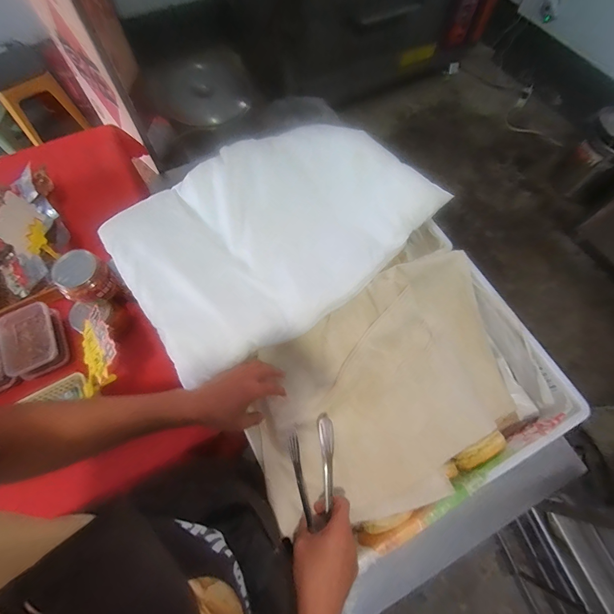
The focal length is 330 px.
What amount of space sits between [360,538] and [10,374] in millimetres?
855

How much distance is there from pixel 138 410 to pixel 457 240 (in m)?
1.940

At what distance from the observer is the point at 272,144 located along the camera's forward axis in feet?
2.638

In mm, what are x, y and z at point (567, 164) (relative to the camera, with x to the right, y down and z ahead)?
(1647, -899, 2059)

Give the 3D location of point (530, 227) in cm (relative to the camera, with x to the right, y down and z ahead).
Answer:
(135.5, -48.2, 197.8)

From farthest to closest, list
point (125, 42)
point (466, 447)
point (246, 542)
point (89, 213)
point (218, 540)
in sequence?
point (125, 42)
point (89, 213)
point (466, 447)
point (246, 542)
point (218, 540)

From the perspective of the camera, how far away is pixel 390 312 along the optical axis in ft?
2.192

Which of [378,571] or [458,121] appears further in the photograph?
[458,121]

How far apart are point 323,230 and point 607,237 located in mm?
1982

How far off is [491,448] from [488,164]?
6.804 feet

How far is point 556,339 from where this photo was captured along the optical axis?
179.4cm

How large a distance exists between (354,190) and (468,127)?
1797 mm

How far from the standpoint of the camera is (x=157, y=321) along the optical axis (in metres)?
0.627

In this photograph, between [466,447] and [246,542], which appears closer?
[246,542]

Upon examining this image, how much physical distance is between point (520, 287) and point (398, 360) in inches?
61.08

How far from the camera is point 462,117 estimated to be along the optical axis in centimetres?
209.2

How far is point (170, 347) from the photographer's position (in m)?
0.605

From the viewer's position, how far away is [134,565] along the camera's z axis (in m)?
0.244

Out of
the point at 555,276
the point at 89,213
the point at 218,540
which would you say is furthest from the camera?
the point at 555,276

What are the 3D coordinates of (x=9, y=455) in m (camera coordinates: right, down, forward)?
(-0.326, 0.163, 0.357)

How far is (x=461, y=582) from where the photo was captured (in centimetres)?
131.2

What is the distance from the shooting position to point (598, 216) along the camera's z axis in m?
1.820
